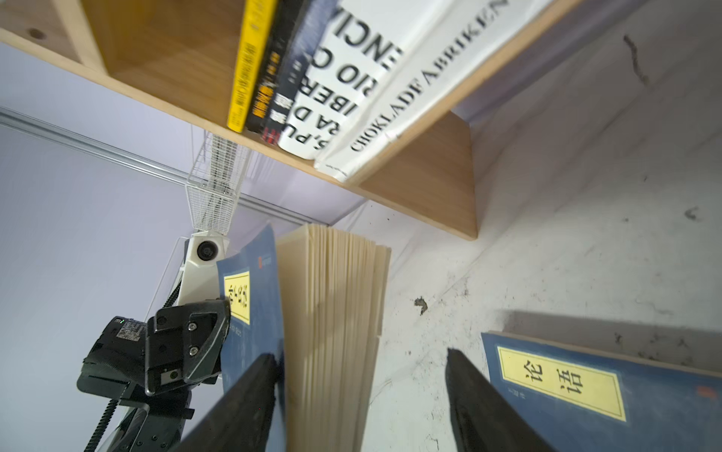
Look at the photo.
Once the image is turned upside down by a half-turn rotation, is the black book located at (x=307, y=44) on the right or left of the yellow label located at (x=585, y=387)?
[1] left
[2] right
[2]
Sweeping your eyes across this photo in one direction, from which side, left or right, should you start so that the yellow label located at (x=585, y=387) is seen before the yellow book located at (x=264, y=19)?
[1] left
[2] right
[2]
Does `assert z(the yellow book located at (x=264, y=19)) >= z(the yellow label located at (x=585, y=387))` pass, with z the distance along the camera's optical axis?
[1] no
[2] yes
[1]
